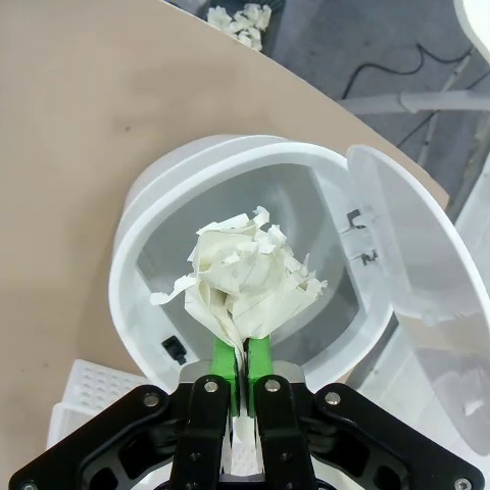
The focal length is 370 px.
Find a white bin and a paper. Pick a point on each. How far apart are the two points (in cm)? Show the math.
White bin: at (364, 271), depth ≈ 18.6 cm
Paper: at (247, 285), depth ≈ 12.5 cm
Difference across the image ≈ 5.5 cm
Depth difference = 18.6 − 12.5 = 6.1 cm
Total distance = √(difference across the image² + depth difference²) = √(5.5² + 6.1²) = 8.2 cm
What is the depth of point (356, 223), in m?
0.174
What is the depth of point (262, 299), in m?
0.126
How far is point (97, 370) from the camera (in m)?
0.273
